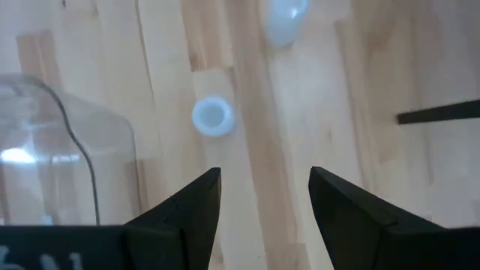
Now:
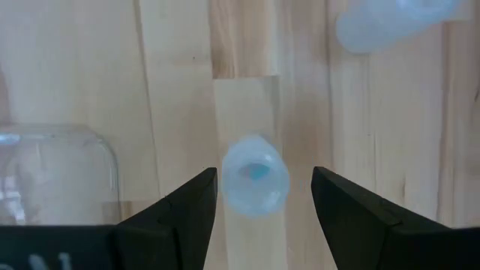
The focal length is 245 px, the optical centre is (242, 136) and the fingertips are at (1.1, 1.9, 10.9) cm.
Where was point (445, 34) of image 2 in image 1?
[338, 30]
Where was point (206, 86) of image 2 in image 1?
[188, 77]
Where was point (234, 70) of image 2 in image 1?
[204, 64]
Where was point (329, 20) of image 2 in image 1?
[261, 26]
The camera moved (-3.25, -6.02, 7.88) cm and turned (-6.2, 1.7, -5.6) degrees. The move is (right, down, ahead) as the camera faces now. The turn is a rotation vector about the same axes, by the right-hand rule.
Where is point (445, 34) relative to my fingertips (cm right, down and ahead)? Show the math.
Match in image 1: (338, 30)
Lens distortion: small
Without the rotation = (338, 30) rotated by (6.2, -1.7, 5.6) degrees = (346, 9)
Shift in x = 346 - 445 = -99 px
Pixels from centre = 346 - 242 = 104 px
Depth = (focal length * move right - pixels from centre * move ahead) / shift = (245 * (-3.25) - 104 * 7.88) / (-99) = (-796.25 - 819.52) / (-99) = -1615.77 / (-99) = 16.3 cm
Right of the camera ≈ 13.7 cm
Down from the camera ≈ -6.9 cm
From the fingertips = (right, down, depth) - fingertips = (13.7, -6.9, 16.3) - (1.1, 1.9, 10.9) = (12.6, -8.8, 5.4) cm
Between the fingers? no
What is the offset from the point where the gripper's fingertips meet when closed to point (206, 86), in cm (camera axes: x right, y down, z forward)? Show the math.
Match in image 1: (188, 77)
Lens distortion: small
Without the rotation = (188, 77) rotated by (6.2, -1.7, 5.6) degrees = (186, 42)
Shift in y = 42 - 86 = -44 px
Pixels from centre = 42 - 136 = -94 px
Depth = (focal length * move down - pixels from centre * move ahead) / shift = (245 * (-6.02) - (-94) * 7.88) / (-44) = (-1474.9 - (-740.72)) / (-44) = -734.18 / (-44) = 16.7 cm
Right of the camera = (x - centre x) * depth / focal length = (206 - 242) * 16.7 / 245 = -2.5 cm
Down from the camera = (y - centre y) * depth / focal length = (86 - 136) * 16.7 / 245 = -3.4 cm
From the fingertips = (right, down, depth) - fingertips = (-2.5, -3.4, 16.7) - (1.1, 1.9, 10.9) = (-3.6, -5.3, 5.8) cm
Between the fingers? no
